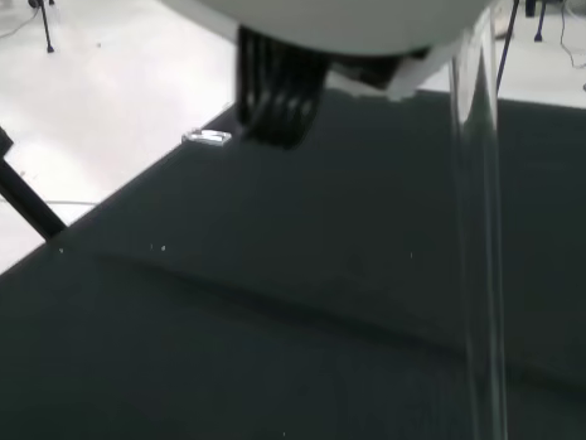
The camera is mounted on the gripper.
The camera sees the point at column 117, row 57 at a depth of 298.9 centimetres.
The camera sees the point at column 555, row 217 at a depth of 54.7 centimetres.
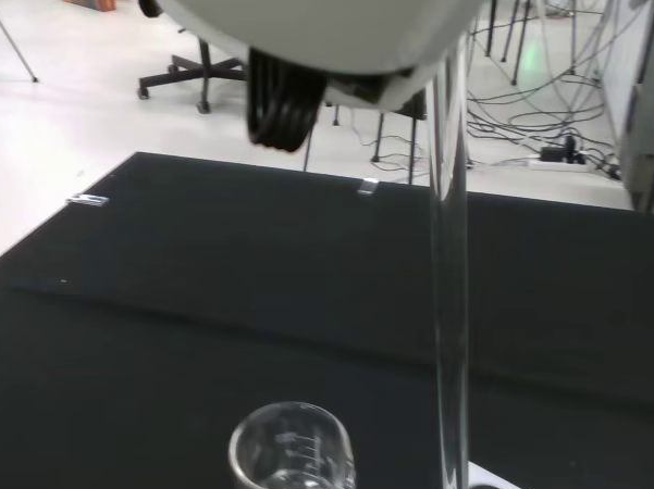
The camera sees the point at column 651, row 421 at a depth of 52.3 centimetres.
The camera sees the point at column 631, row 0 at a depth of 233.4 centimetres.
